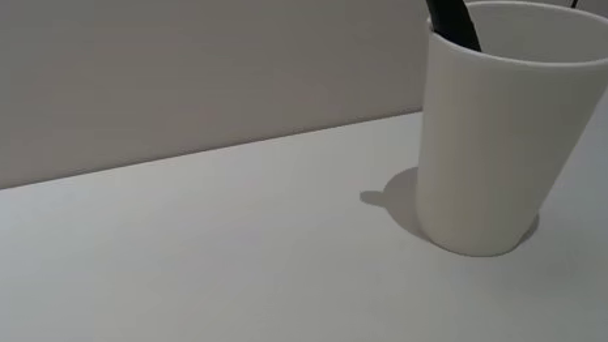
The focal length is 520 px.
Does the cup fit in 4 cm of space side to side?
No
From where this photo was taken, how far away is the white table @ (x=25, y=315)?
25.9 cm
